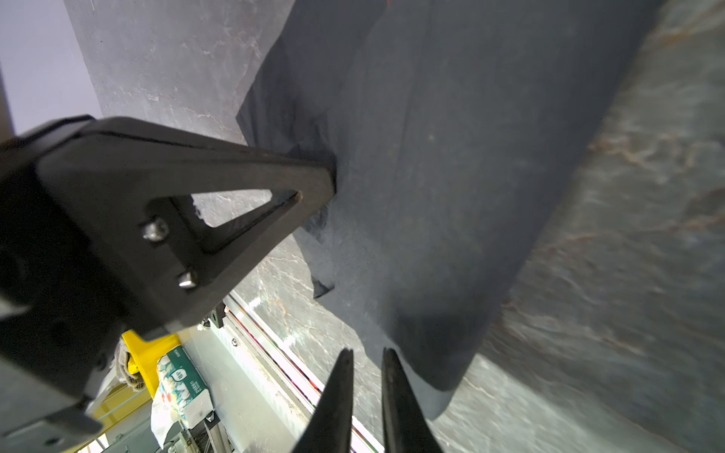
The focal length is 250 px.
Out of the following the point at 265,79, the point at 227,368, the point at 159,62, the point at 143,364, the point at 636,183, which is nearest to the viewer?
the point at 636,183

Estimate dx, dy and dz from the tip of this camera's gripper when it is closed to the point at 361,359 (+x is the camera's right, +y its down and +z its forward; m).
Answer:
(-0.002, 0.028, 0.057)

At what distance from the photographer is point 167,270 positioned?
0.086 m

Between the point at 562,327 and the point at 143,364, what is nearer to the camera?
the point at 562,327

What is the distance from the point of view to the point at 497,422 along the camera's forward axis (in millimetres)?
103

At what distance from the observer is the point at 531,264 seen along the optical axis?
0.076 metres

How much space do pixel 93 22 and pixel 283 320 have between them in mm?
385

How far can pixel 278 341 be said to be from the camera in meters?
0.229

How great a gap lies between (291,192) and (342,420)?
7.7cm

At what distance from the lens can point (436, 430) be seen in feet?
0.419

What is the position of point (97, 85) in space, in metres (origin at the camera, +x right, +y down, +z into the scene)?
(-0.403, -0.185, 0.379)

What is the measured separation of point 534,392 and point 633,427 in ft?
0.079

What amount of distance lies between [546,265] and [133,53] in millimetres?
357

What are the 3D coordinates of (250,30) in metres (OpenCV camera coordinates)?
(-0.056, -0.086, 0.124)

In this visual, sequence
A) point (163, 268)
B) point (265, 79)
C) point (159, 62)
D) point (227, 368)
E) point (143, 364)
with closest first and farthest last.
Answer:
point (163, 268) → point (265, 79) → point (159, 62) → point (227, 368) → point (143, 364)

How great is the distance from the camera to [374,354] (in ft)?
0.439

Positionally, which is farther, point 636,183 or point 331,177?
point 331,177

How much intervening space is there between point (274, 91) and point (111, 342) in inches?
4.33

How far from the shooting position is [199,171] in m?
0.080

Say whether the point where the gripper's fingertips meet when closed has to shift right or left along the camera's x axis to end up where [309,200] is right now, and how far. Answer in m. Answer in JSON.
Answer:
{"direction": "left", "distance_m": 0.023}

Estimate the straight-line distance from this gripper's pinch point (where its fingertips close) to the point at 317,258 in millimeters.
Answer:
62

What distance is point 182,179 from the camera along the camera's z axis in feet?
0.257

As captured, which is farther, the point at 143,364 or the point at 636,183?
the point at 143,364

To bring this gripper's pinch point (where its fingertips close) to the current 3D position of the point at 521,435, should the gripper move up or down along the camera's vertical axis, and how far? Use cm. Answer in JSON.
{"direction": "down", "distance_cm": 2.8}

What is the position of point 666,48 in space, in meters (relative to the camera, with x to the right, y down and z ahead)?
(0.058, -0.031, 0.049)

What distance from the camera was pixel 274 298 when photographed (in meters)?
0.204

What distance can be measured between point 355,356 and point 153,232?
121 mm
